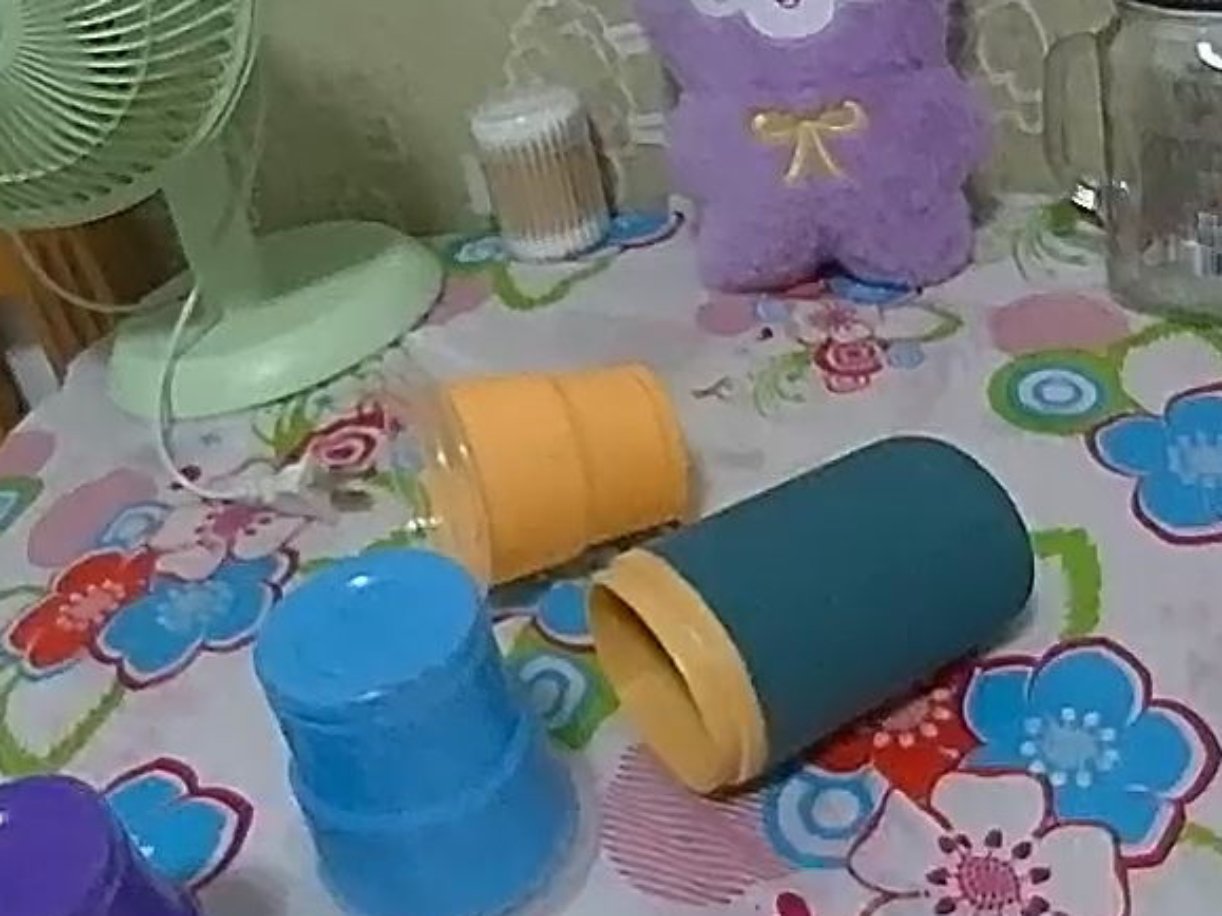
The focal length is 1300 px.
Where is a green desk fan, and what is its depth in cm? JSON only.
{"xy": [24, 51], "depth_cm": 43.2}
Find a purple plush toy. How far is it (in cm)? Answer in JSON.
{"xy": [800, 32], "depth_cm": 46.5}
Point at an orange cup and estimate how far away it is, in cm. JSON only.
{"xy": [562, 469], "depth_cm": 37.9}
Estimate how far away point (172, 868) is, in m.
0.364
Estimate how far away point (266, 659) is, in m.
0.289
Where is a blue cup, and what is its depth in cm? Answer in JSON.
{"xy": [416, 760], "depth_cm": 28.4}
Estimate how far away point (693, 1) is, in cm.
48.7
